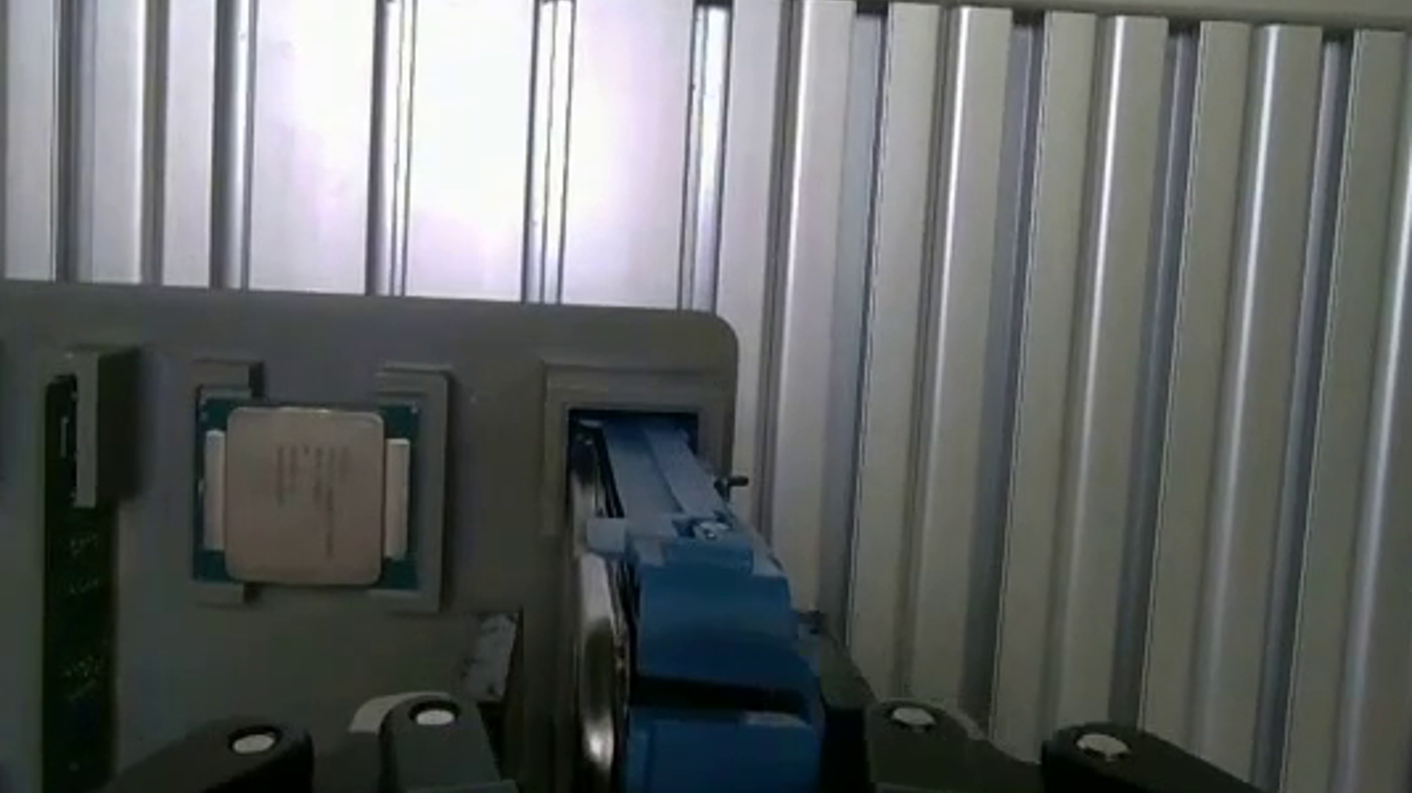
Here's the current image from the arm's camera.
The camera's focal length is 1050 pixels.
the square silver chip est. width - 3.7 centimetres.
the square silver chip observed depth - 24.1 centimetres.
